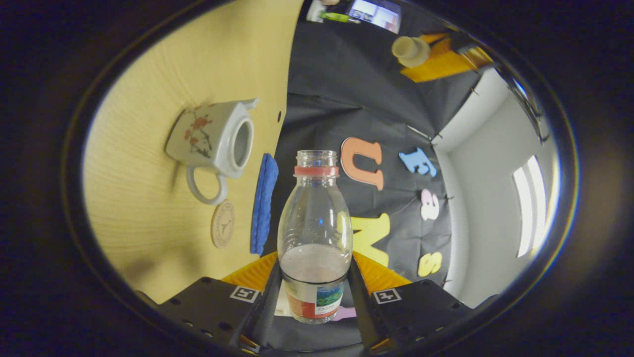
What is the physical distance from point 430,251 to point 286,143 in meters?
1.259

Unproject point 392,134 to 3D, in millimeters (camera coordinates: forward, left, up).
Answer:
(1140, -600, 439)

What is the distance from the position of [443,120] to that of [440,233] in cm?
119.3

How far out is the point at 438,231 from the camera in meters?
0.917

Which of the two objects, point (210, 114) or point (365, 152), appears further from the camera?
point (365, 152)

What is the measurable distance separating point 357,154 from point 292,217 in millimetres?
903

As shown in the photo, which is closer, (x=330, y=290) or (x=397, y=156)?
(x=330, y=290)

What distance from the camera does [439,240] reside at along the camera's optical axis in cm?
88.8

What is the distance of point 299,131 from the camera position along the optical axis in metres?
0.876

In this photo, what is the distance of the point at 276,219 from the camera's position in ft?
2.211

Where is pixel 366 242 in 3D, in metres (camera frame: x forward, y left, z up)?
(0.732, -0.243, -0.343)

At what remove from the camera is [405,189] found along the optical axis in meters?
0.964

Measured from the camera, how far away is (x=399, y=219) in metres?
0.849

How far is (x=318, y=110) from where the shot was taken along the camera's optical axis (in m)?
0.972

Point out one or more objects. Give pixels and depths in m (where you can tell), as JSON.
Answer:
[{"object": "flowered teapot", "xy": [210, 139], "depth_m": 0.084}, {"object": "lid", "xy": [409, 49]}, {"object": "clear water bottle", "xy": [314, 218]}]

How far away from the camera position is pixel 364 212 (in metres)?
0.803

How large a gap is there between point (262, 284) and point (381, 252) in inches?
32.59
